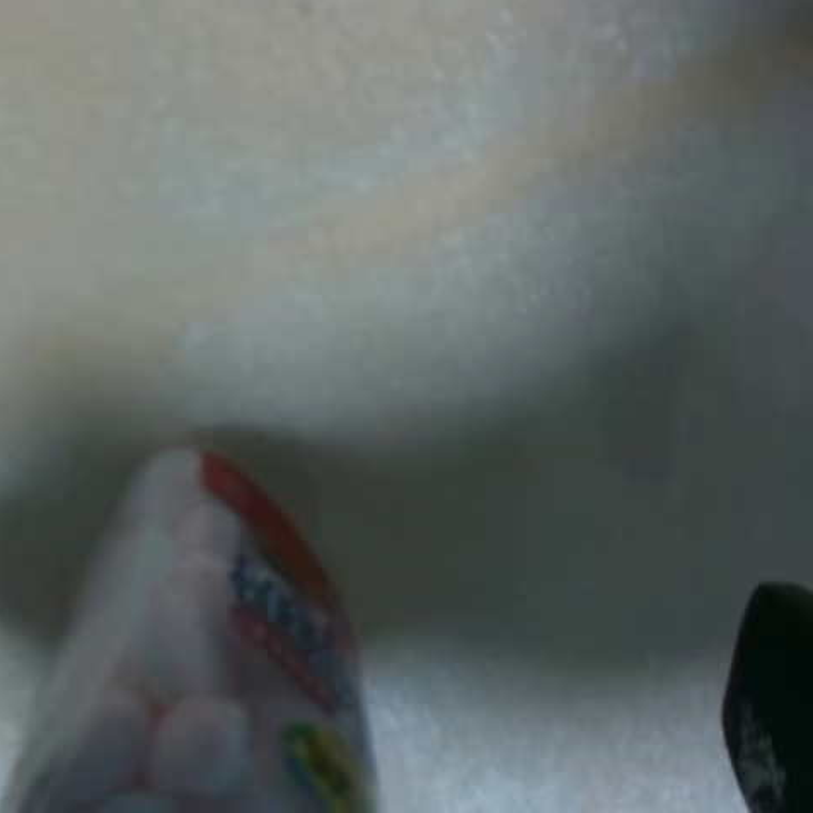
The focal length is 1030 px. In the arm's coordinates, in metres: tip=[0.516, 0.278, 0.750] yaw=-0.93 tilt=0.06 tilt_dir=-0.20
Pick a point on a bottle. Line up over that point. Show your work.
Bottle: pixel (207, 677)
Where the gripper would land: (305, 661)
Error right in the image ≈ -0.012 m
Error up in the image ≈ 0.008 m
Image right, in the arm's axes = (cos(yaw), sin(yaw)) = (cos(-0.93), sin(-0.93)) = (0.598, -0.802)
Image up, in the arm's axes = (-sin(yaw), cos(yaw)) = (0.802, 0.598)
Move = error right × image right + error up × image up = -0.012 × (0.598, -0.802) + 0.008 × (0.802, 0.598) = (-0.001, 0.014) m
Goal = tip + move = (0.516, 0.278) + (-0.001, 0.014) = (0.515, 0.292) m
Length of the move = √((-0.001)² + 0.014²) = 0.014 m
Lined up before moving (within 0.02 m)? 0.014 < 0.02, so yes
